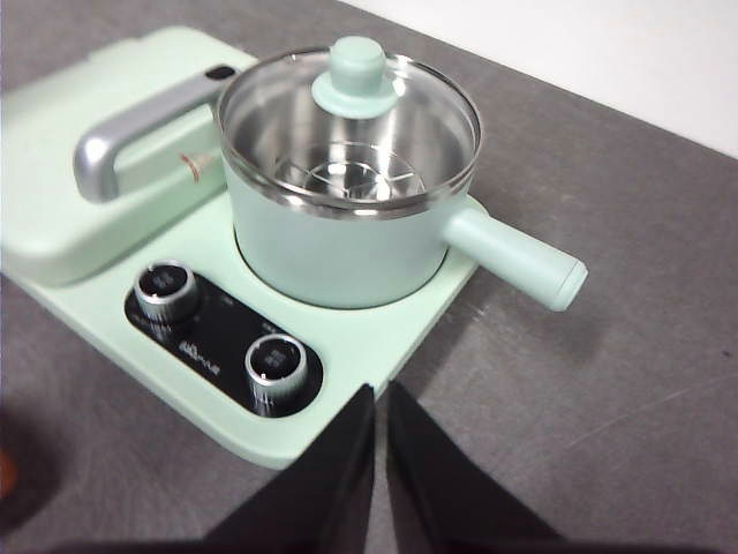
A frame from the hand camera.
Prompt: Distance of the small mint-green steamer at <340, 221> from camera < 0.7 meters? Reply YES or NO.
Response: YES

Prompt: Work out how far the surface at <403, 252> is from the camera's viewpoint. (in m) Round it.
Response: About 0.30 meters

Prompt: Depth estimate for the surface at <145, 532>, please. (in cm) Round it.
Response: About 29 centimeters

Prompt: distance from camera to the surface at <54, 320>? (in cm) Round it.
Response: About 37 centimeters

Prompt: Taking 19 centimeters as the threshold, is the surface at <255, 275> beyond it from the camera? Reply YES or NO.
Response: YES

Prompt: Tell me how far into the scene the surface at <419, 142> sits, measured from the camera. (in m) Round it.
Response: About 0.35 meters

